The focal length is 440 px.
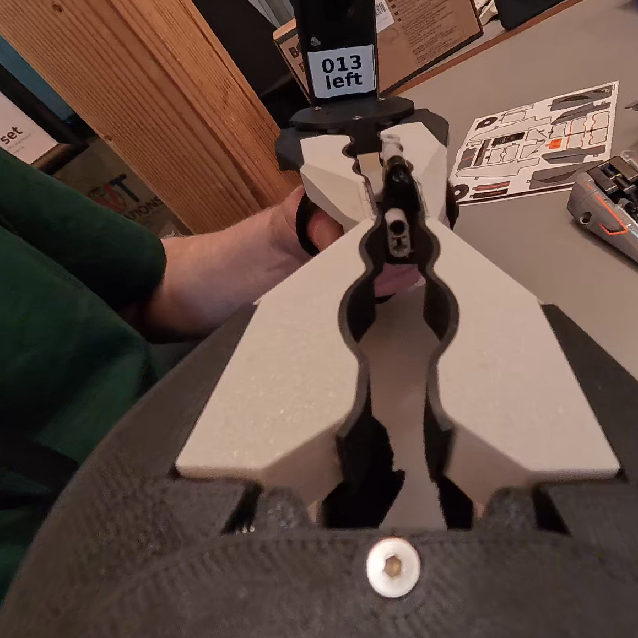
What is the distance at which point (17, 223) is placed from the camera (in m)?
0.355

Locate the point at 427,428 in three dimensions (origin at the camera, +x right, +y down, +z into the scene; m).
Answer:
(0.022, 0.021, 0.087)

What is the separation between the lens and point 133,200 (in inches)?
115.59

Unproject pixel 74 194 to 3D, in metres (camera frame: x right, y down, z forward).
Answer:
(-0.191, -0.106, 0.394)

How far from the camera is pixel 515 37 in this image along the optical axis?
1.789 feet

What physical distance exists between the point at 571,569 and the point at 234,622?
0.036 meters

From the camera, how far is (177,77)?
600 millimetres

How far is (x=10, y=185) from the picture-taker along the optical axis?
351 millimetres

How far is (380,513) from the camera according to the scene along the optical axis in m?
0.247

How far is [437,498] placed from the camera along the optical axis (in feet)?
0.767

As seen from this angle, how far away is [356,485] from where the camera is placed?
9.94 inches

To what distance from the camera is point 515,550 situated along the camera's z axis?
0.052 meters

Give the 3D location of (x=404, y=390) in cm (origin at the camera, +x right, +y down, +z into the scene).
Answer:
(5.9, 4.4, 28.8)
